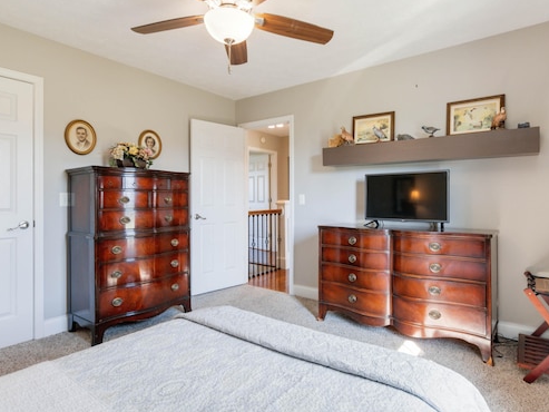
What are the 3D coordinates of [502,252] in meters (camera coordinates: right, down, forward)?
(1.89, 0.38, 2.76)

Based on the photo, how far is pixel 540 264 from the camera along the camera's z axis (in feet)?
8.55

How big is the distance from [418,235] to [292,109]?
2.20 metres

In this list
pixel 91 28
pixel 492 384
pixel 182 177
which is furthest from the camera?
pixel 182 177

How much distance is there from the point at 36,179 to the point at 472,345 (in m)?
3.78

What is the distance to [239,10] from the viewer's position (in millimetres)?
1841

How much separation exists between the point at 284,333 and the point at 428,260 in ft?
5.58

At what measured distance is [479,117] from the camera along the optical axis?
2850 mm

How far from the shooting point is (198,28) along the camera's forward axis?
2719mm

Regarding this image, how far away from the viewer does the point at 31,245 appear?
9.28ft

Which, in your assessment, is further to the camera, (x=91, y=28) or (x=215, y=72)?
(x=215, y=72)

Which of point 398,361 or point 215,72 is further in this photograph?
point 215,72

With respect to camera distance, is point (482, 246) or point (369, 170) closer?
point (482, 246)

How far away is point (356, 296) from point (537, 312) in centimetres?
138

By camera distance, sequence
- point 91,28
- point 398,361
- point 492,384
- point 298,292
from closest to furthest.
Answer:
point 398,361, point 492,384, point 91,28, point 298,292

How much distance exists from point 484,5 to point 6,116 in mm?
3680

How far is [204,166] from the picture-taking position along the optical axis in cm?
412

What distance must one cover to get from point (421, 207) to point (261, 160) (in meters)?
4.45

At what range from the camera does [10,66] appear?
274cm

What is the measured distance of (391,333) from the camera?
284cm

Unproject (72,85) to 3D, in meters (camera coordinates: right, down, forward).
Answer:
(-1.83, -1.09, 3.10)

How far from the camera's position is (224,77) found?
3804mm

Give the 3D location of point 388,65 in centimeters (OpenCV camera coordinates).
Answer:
(113, -139, 337)
